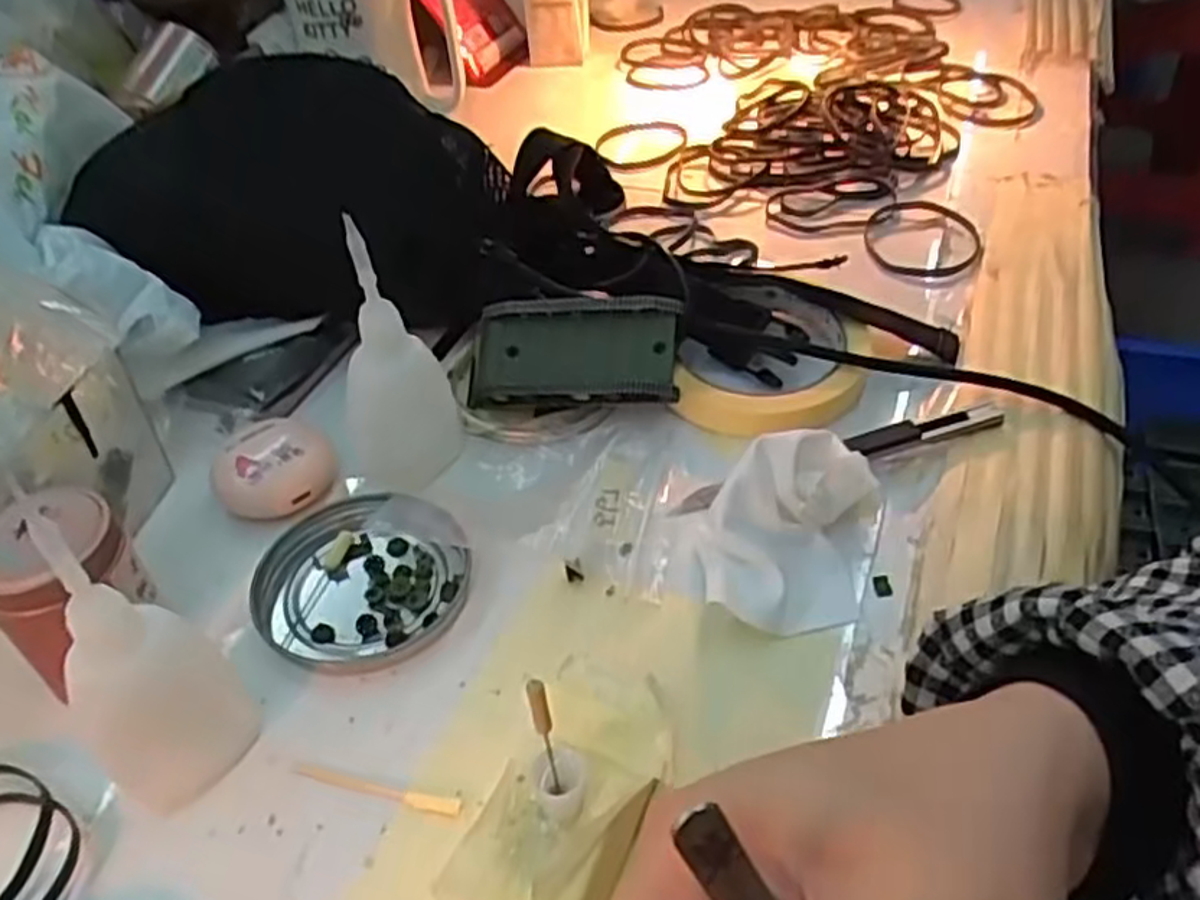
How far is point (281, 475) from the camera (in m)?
0.38
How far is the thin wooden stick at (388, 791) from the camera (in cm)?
29.3
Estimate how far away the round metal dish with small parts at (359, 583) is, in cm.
35.3
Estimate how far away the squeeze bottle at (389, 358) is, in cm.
35.9
